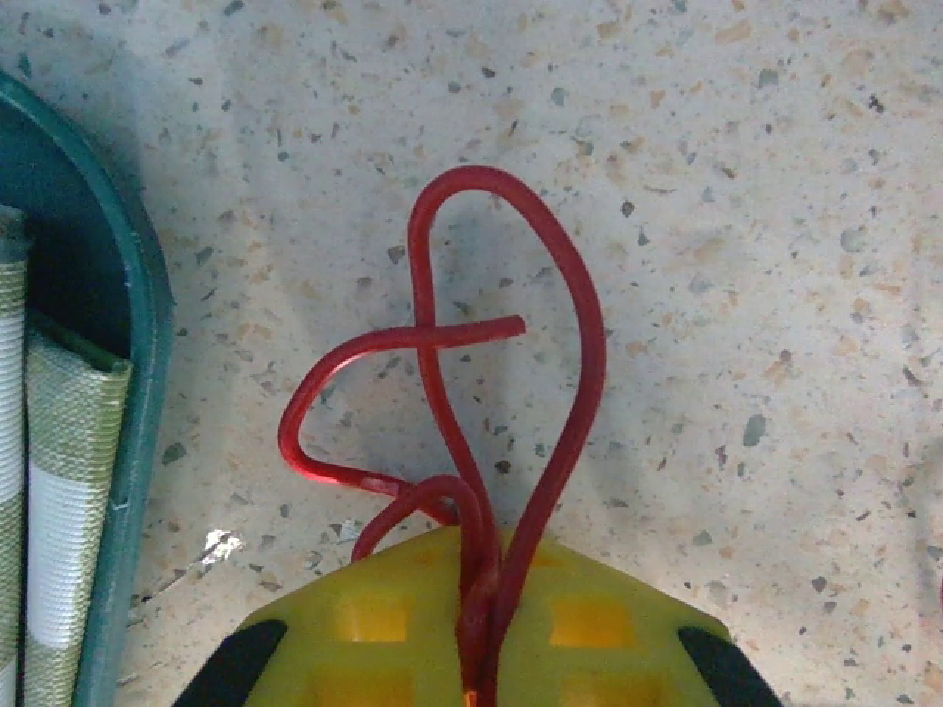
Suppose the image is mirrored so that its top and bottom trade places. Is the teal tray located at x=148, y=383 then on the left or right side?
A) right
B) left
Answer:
B) left
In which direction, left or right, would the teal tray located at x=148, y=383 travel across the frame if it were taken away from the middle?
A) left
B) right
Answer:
A) left
